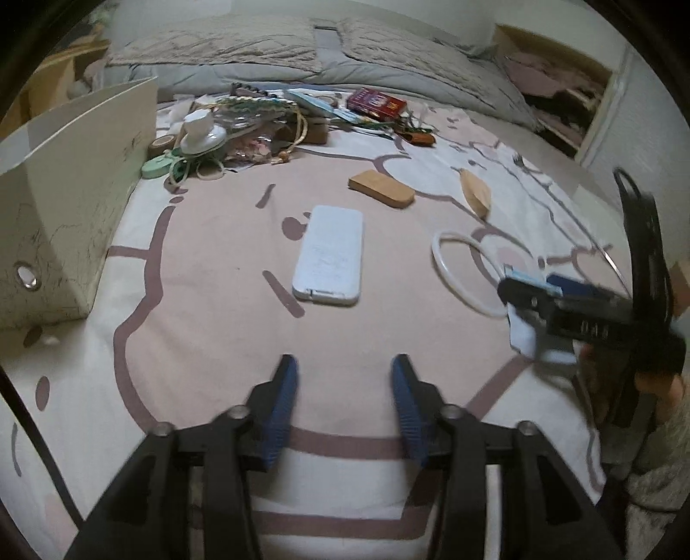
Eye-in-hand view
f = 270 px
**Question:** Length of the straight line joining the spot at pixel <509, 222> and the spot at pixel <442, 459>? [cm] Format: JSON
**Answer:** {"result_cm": 28.1}

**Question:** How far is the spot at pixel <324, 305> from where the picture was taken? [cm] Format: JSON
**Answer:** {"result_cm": 14.7}

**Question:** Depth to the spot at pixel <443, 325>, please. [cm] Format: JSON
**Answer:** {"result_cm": 14.9}

